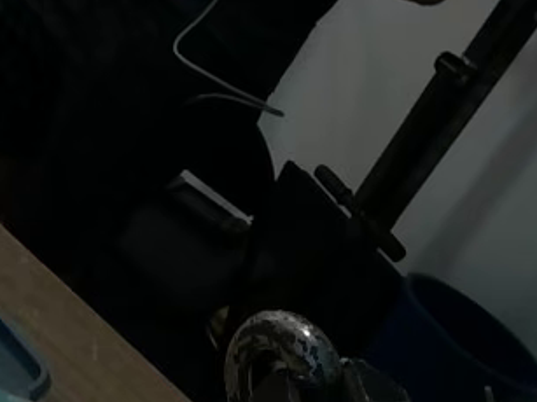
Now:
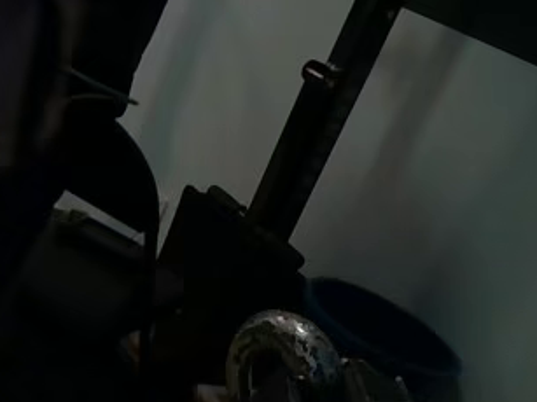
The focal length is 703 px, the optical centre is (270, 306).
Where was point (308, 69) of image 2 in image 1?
[442, 60]
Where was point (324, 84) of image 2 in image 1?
[456, 78]
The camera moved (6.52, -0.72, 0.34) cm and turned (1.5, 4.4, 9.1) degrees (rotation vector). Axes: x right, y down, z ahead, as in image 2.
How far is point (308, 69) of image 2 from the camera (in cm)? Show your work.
Same point in image 1: (442, 60)
Lens distortion: small
Corrected for the turn = (442, 60) rotated by (-1.5, -4.4, -9.1) degrees = (346, 64)
Shift in x = 346 - 308 = 38 px
Pixels from centre = 346 - 270 = 76 px
Depth = (focal length * move right - pixels from centre * move ahead) / shift = (703 * 6.52 - 76 * 0.34) / 38 = (4583.56 - 25.84) / 38 = 4557.72 / 38 = 119.9 cm
